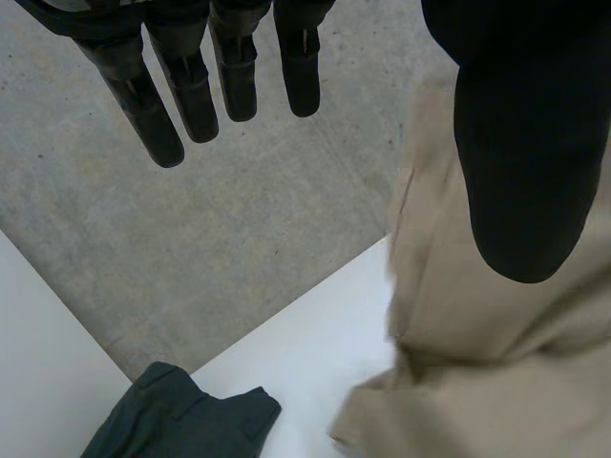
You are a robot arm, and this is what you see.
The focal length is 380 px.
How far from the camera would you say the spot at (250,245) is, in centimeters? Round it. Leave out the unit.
71
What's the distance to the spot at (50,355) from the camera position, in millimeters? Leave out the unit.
570
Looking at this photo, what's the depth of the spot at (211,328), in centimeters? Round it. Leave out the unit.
72
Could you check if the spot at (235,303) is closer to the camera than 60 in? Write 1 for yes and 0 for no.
1
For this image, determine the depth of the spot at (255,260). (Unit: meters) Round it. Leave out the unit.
0.72
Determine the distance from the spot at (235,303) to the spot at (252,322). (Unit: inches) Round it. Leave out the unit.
2
